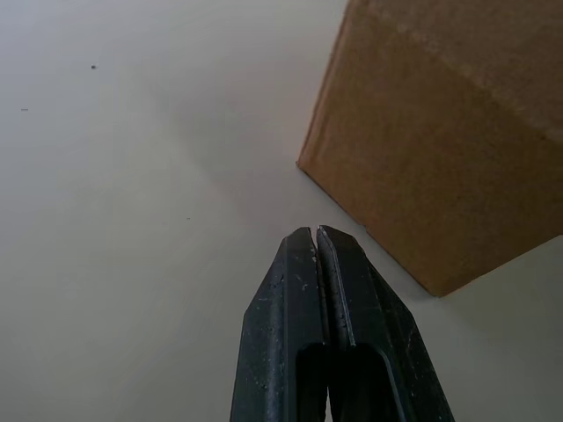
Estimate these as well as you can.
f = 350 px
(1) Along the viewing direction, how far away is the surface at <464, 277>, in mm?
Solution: 112 mm
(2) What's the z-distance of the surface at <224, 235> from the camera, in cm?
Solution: 12.8 cm
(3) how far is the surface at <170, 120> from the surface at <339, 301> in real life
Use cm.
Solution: 11.9 cm
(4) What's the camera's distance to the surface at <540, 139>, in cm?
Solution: 7.1 cm
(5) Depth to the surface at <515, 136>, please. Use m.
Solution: 0.074 m
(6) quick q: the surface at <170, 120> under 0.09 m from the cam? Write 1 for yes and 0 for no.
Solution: 0
